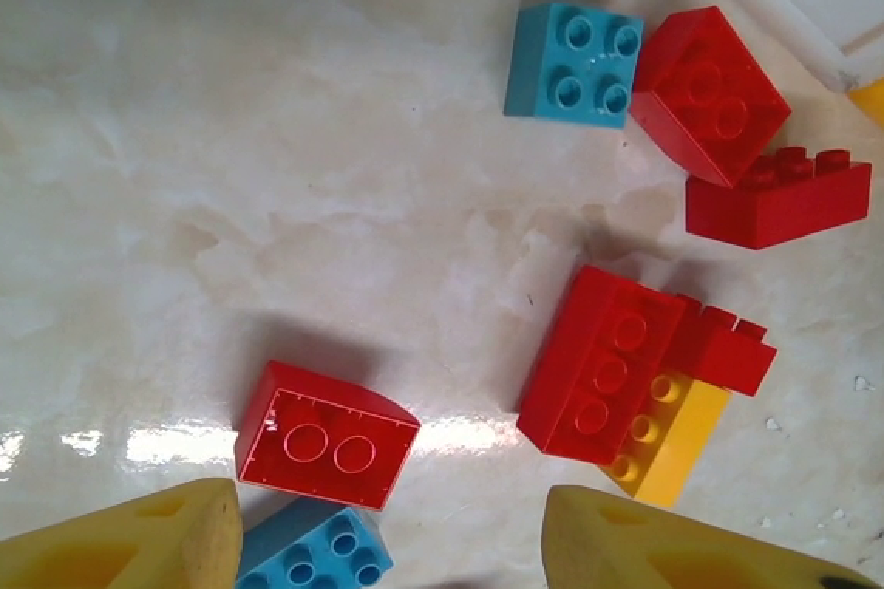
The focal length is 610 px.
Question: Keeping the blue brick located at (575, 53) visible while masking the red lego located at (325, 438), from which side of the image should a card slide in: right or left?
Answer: left

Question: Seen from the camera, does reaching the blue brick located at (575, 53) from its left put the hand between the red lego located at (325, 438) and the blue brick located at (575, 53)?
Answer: yes

